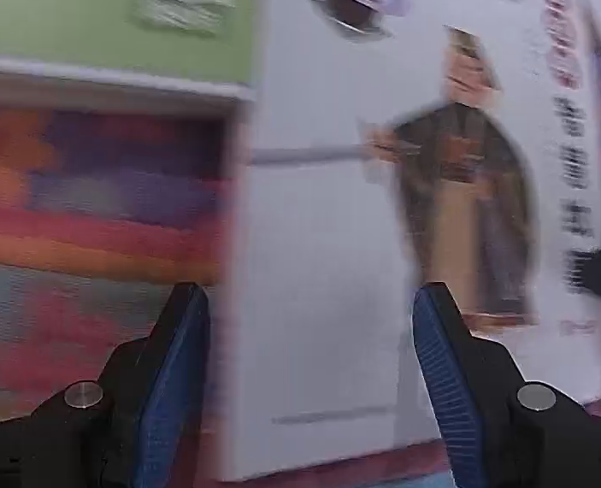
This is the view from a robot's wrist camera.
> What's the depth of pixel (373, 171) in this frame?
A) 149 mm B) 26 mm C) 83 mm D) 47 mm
A
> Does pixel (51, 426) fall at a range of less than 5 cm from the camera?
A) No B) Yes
A
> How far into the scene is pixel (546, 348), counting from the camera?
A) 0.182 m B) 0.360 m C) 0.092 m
A
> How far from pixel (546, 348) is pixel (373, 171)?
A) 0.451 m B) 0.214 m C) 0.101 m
C
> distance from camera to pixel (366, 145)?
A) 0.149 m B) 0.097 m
A
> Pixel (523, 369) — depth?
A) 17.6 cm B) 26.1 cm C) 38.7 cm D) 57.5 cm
A
